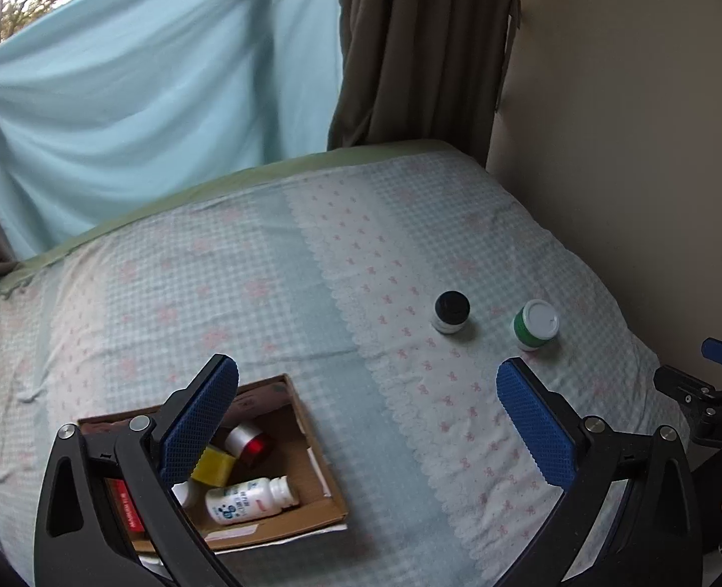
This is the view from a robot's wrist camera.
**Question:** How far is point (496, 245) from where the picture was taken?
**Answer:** About 22.0 in from the camera.

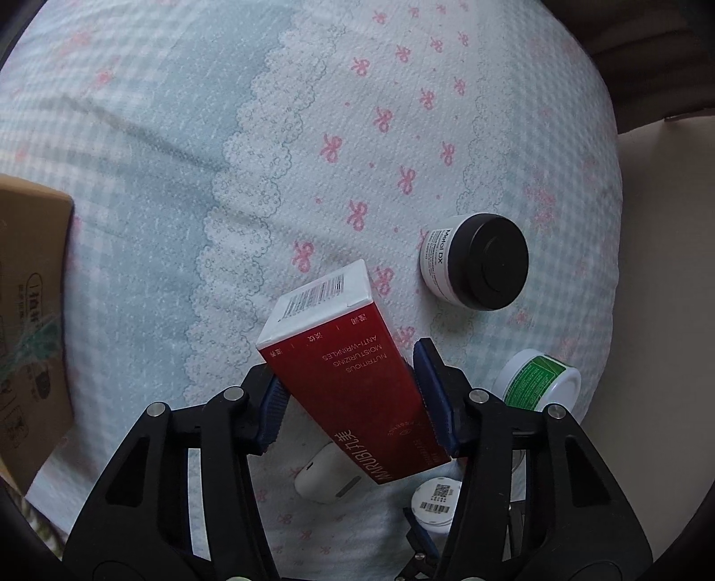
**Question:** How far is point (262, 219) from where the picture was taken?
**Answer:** About 5.3 in from the camera.

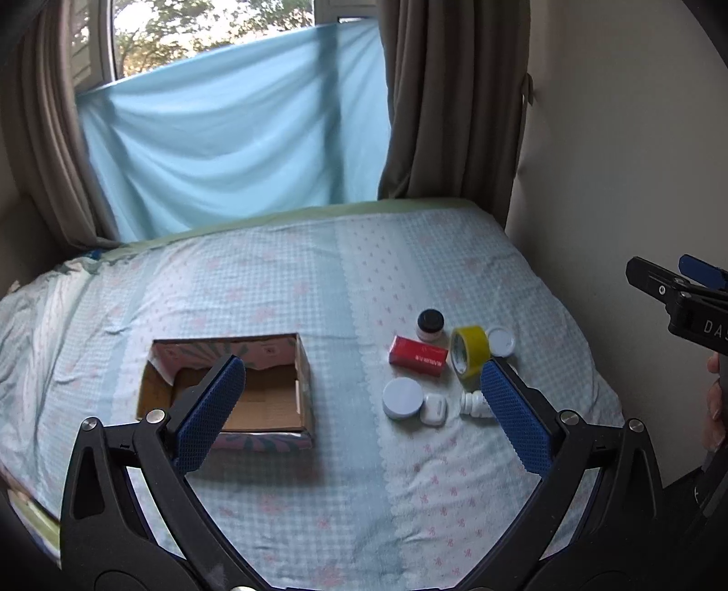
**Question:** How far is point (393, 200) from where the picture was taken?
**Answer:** About 36.0 in from the camera.

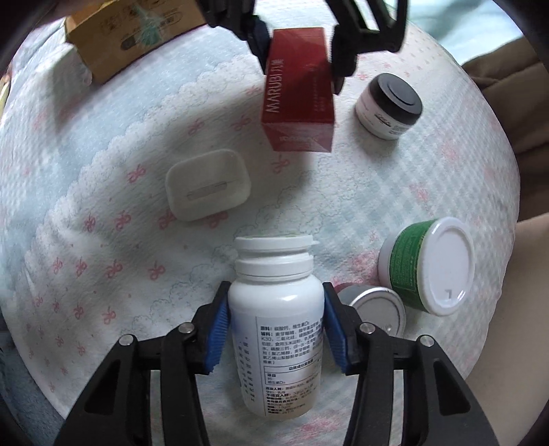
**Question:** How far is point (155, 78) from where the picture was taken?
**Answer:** About 5.6 in from the camera.

